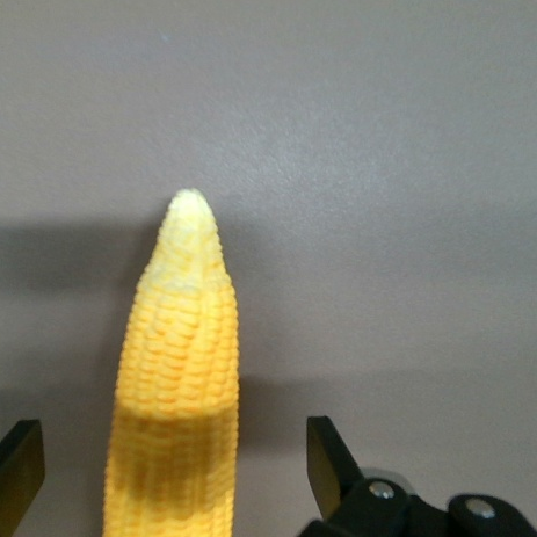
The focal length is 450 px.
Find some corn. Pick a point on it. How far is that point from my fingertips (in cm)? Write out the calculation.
Where the fingertips would meet: pixel (176, 423), depth ≈ 16.4 cm
Corn: pixel (171, 470), depth ≈ 13.8 cm
Ahead = object depth − fingertip depth = 13.8 − 16.4 = -2.6 cm
Right of the fingertips ≈ 0.0 cm
Down from the fingertips ≈ 0.5 cm
Total distance = √(ahead² + right² + down²) = √((-2.6)² + 0.0² + 0.5²) = 2.6 cm
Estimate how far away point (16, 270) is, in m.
0.172
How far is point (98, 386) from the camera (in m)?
0.178
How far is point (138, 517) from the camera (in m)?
0.139
